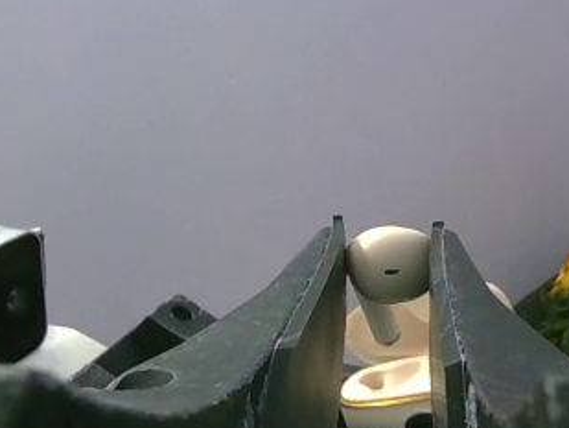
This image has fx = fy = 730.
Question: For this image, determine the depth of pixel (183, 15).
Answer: ~72.9 cm

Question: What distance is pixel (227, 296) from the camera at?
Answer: ~79.0 cm

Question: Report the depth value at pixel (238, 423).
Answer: ~7.1 cm

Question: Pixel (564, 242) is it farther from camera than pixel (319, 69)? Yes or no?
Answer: Yes

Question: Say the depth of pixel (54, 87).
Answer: ~70.6 cm

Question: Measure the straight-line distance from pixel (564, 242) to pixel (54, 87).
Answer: ~63.6 cm

